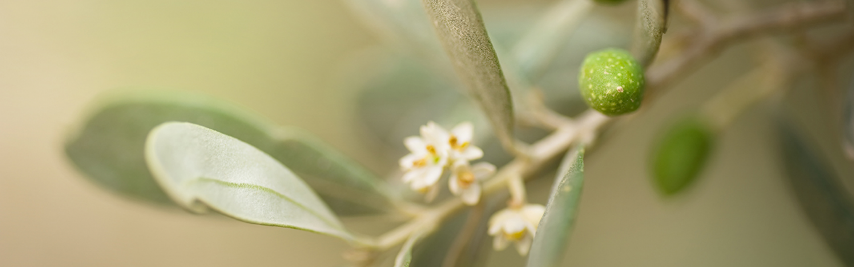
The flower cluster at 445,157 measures 1.1 centimeters across.
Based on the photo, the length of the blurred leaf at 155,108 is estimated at 3.9 centimeters.
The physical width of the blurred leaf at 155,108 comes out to 1.4 centimeters.
